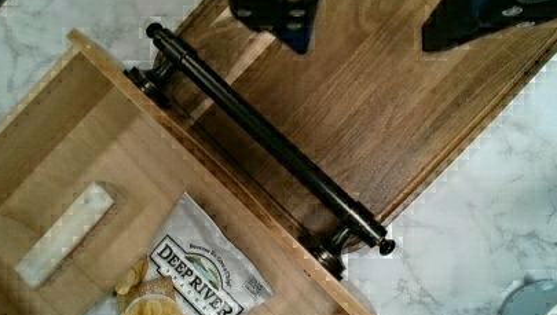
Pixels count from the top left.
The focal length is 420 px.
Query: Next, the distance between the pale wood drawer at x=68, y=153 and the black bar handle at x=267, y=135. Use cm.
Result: 22.6
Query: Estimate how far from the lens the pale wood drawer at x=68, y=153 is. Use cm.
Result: 45.4
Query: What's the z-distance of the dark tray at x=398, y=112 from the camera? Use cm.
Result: 43.8
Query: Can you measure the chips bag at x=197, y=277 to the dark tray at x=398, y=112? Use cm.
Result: 25.8
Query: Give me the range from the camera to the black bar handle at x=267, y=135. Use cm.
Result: 38.0
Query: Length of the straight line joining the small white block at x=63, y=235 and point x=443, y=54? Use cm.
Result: 41.7
